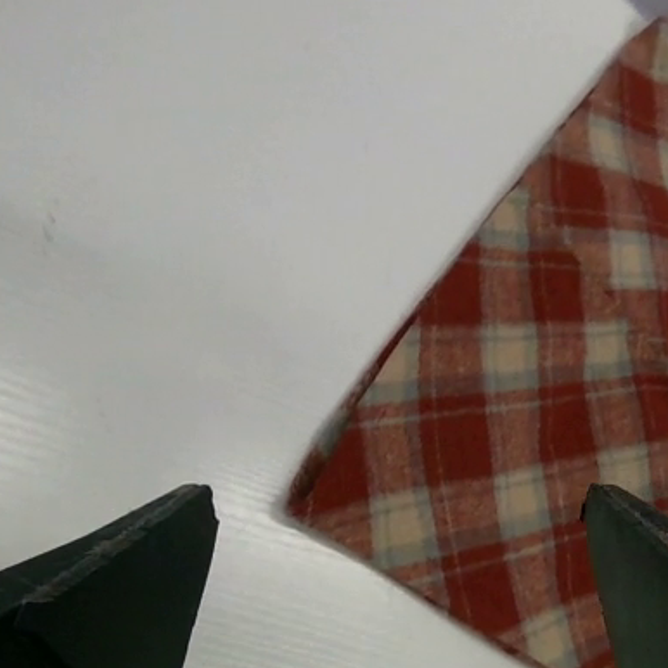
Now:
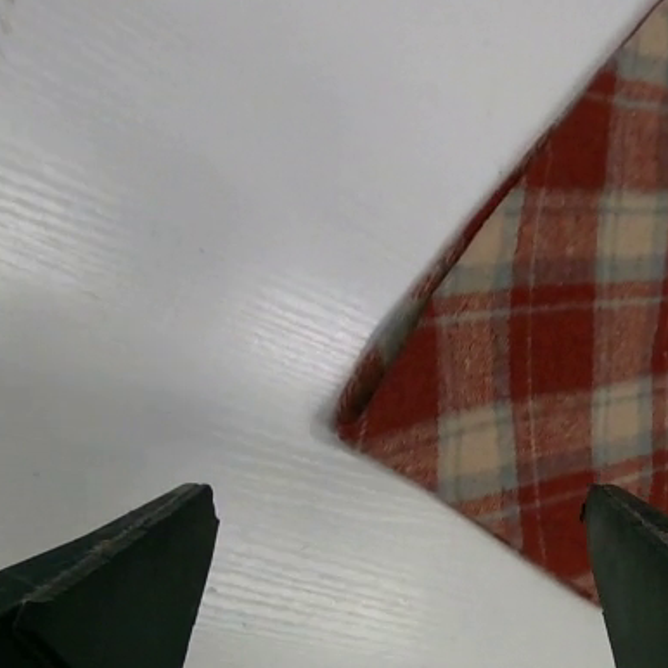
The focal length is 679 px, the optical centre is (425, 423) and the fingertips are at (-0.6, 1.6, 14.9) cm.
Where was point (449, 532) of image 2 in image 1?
[386, 595]
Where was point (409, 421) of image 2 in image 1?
[346, 501]
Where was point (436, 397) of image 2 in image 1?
[366, 483]
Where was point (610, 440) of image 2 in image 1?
[514, 516]
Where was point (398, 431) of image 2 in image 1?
[338, 509]
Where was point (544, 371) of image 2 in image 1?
[451, 462]
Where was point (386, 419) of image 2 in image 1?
[328, 499]
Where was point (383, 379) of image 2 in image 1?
[324, 468]
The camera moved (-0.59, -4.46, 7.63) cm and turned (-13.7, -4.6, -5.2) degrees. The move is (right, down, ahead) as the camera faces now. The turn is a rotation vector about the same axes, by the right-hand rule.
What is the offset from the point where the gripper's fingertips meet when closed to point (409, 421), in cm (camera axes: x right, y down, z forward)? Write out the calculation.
Same point in image 1: (346, 501)
Lens distortion: small
Corrected for the turn = (346, 501) rotated by (13.7, 4.6, 5.2) degrees = (402, 333)
Shift in y = 333 - 421 = -88 px
Pixels from centre = 333 - 423 = -90 px
Depth = (focal length * move down - pixels from centre * move ahead) / shift = (679 * (-4.46) - (-90) * 7.63) / (-88) = (-3028.34 - (-686.7)) / (-88) = -2341.64 / (-88) = 26.6 cm
Right of the camera = (x - centre x) * depth / focal length = (409 - 425) * 26.6 / 679 = -0.6 cm
Down from the camera = (y - centre y) * depth / focal length = (421 - 423) * 26.6 / 679 = -0.1 cm
From the fingertips = (right, down, depth) - fingertips = (-0.6, -0.1, 26.6) - (-0.6, 1.6, 14.9) = (0.0, -1.7, 11.7) cm
Between the fingers? no
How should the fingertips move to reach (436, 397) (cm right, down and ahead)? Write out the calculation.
Same point in image 1: (366, 483)
Lens distortion: small
Corrected for the turn = (366, 483) rotated by (13.7, 4.6, 5.2) degrees = (423, 317)
Shift in y = 317 - 397 = -80 px
Pixels from centre = 317 - 423 = -106 px
Depth = (focal length * move down - pixels from centre * move ahead) / shift = (679 * (-4.46) - (-106) * 7.63) / (-80) = (-3028.34 - (-808.78)) / (-80) = -2219.56 / (-80) = 27.7 cm
Right of the camera = (x - centre x) * depth / focal length = (436 - 425) * 27.7 / 679 = 0.4 cm
Down from the camera = (y - centre y) * depth / focal length = (397 - 423) * 27.7 / 679 = -1.1 cm
From the fingertips = (right, down, depth) - fingertips = (0.4, -1.1, 27.7) - (-0.6, 1.6, 14.9) = (1.0, -2.7, 12.8) cm
Between the fingers? no
